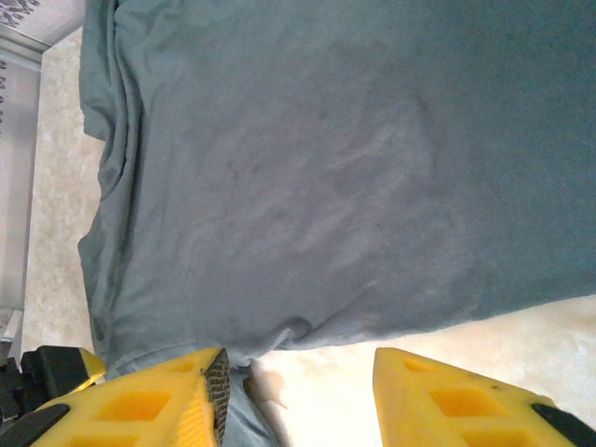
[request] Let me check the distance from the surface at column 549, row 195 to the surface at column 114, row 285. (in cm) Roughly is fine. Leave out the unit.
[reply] 44
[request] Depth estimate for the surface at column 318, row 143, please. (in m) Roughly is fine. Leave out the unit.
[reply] 0.28
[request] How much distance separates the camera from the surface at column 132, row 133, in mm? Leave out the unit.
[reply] 425
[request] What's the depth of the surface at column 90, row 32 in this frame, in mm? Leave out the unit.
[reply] 469
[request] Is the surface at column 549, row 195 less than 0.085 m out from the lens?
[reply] no
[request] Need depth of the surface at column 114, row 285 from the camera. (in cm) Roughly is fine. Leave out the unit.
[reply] 43
